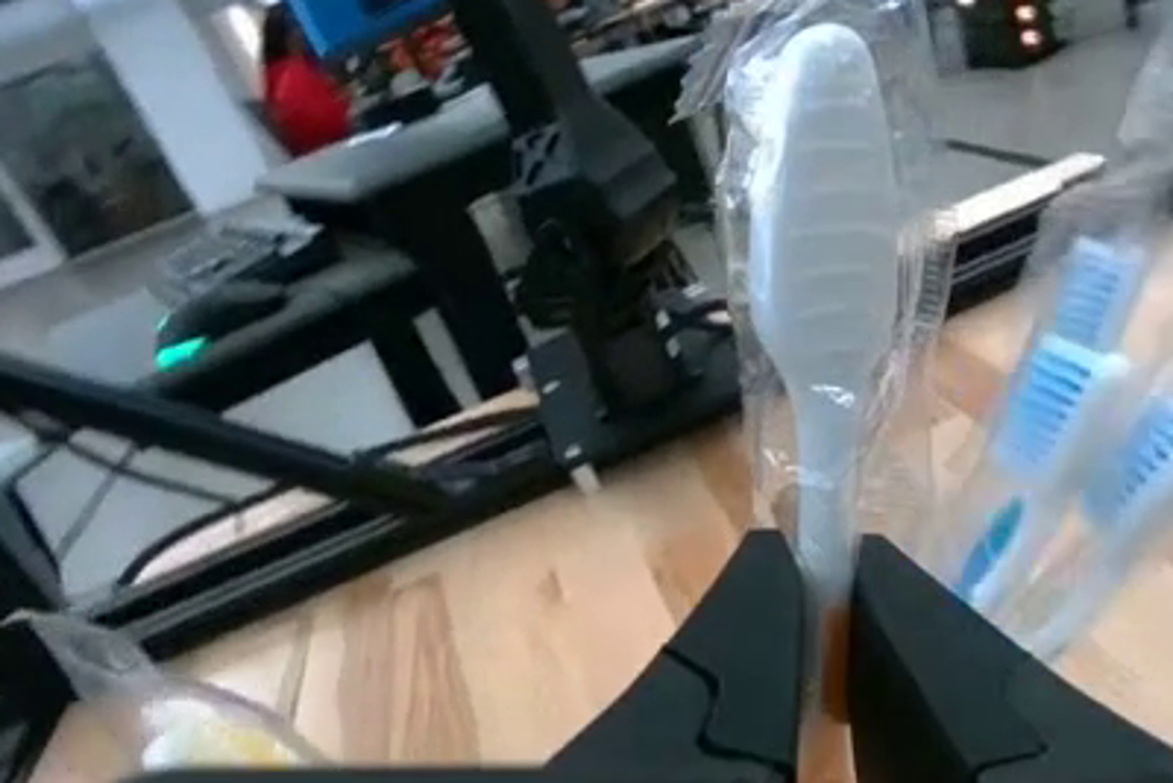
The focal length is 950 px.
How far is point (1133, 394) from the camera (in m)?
0.16
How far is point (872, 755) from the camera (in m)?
0.08
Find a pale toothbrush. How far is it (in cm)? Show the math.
Position in the image: (828, 200)
Opposite edges: (752, 313), (896, 319)
Apparent span = sqrt((896 - 752)**2 + (319 - 313)**2) = 144 px
True span ~ 1.5 cm
Distance = focal length * true span / apparent span = 950 * 1.5 / 144 = 9.9 cm
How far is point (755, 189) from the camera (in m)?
0.10
